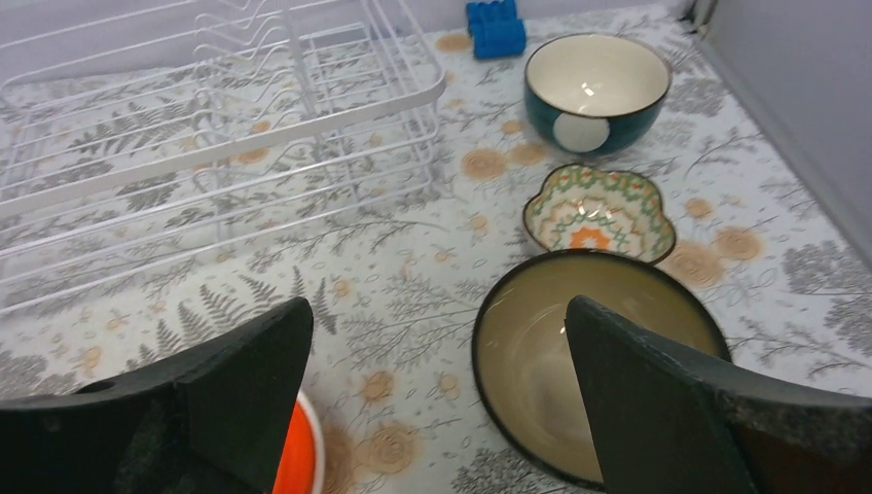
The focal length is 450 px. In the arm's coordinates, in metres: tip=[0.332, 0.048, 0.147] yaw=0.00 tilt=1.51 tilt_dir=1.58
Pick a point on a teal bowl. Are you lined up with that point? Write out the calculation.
Teal bowl: pixel (597, 77)
Where the gripper would land if lowered vertically: (462, 426)
Gap right in the picture ≈ 0.129 m
Gap up in the picture ≈ 0.279 m
Picture right, in the arm's axes = (cos(yaw), sin(yaw)) = (cos(0.00), sin(0.00)) = (1.000, 0.000)
Picture up, in the arm's axes = (-sin(yaw), cos(yaw)) = (0.000, 1.000)
Move = gap right · picture right + gap up · picture up = 0.129 · (1.000, 0.000) + 0.279 · (0.000, 1.000) = (0.129, 0.279) m
Target = tip + move = (0.332, 0.048) + (0.129, 0.279) = (0.461, 0.327) m
Distance to move = √(0.129² + 0.279²) = 0.307 m
Lined up (within 0.02 m)? 0.307 ≥ 0.02, so no
